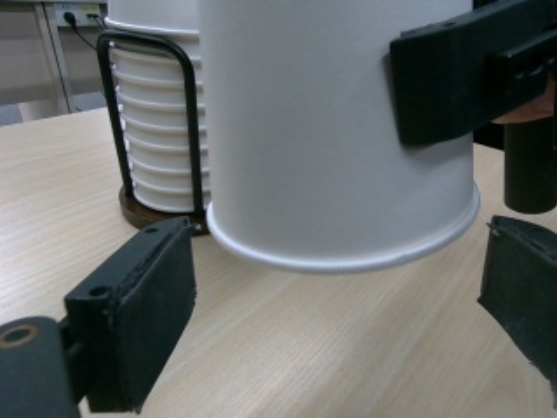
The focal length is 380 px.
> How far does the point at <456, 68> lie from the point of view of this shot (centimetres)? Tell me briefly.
The point at <456, 68> sits about 7.9 centimetres away.
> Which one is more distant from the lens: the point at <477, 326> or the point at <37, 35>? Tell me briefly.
The point at <37, 35> is deeper.
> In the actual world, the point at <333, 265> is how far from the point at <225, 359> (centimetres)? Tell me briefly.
approx 11.5 centimetres
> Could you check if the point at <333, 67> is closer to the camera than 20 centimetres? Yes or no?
Yes
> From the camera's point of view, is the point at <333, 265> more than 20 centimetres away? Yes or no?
No
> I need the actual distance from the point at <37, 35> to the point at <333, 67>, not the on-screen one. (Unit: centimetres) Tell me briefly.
Around 174.5 centimetres, point to point.
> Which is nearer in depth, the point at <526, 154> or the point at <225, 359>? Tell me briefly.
I'd say the point at <526, 154>.
